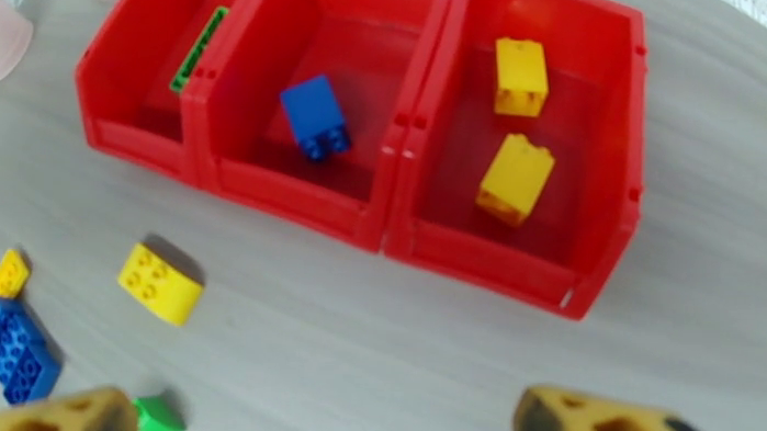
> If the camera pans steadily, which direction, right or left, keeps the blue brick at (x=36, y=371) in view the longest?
left
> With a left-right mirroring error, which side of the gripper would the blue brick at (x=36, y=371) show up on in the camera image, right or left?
right
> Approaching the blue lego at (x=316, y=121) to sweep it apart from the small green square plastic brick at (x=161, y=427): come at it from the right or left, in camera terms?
left
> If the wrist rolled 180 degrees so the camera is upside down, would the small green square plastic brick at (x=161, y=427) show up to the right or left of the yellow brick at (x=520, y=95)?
right
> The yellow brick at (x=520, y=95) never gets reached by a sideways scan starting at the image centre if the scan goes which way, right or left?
left
